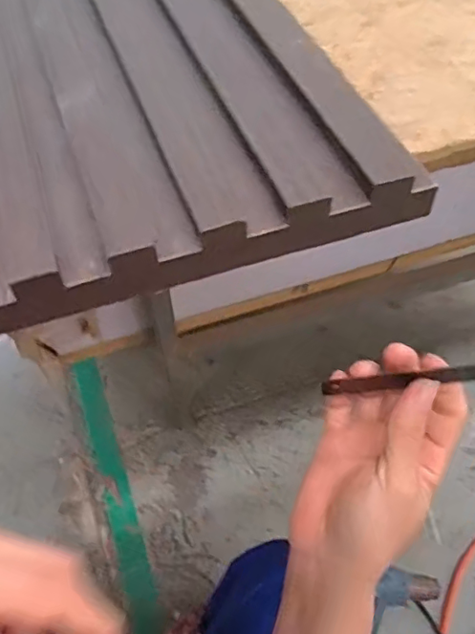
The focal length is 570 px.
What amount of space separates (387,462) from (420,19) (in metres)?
0.297

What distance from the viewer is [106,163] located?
0.926 feet

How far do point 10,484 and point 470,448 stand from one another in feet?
2.768

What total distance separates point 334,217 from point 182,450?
84.6cm

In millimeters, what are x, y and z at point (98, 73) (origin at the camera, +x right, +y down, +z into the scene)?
(-75, -129, 328)

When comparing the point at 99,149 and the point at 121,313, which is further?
the point at 121,313

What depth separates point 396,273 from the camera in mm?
1001

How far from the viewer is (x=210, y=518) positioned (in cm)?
96.0

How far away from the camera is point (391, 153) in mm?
271

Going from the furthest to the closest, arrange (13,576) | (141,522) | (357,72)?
(141,522), (357,72), (13,576)

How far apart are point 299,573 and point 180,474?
74.7cm

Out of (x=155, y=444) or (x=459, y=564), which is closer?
(x=459, y=564)

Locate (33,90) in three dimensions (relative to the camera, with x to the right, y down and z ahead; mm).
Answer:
(-107, -117, 318)

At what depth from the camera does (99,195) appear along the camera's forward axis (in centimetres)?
26.8

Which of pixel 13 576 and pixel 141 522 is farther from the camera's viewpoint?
pixel 141 522

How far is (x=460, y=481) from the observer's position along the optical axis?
0.983 meters

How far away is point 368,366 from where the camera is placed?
30.3 cm

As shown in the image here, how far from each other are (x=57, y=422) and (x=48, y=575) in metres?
0.918

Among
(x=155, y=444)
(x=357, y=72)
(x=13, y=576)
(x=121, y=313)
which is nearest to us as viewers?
(x=13, y=576)

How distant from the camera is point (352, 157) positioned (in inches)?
10.58

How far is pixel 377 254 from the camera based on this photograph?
3.108 feet

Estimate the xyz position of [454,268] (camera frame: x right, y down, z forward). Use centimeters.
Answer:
(39.1, -8.3, 104.9)

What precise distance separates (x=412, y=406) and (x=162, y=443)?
825mm
